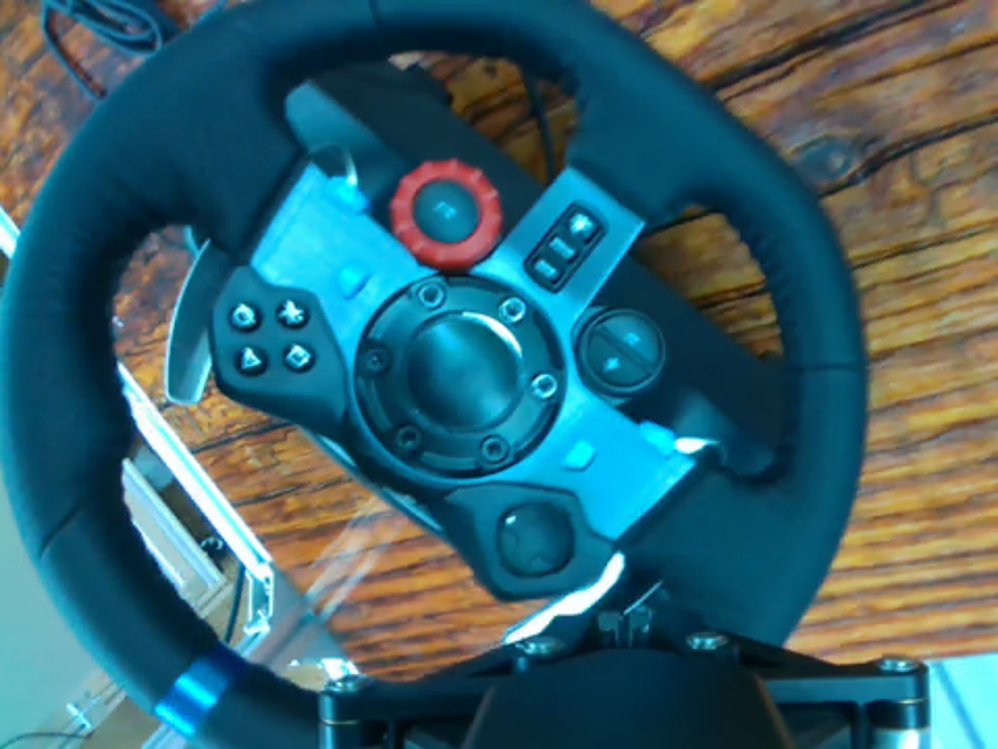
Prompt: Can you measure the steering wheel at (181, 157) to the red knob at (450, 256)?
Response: About 8.7 centimetres.

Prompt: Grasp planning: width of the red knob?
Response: About 3.5 centimetres across.

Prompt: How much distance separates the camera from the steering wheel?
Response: Its depth is about 29.7 centimetres.

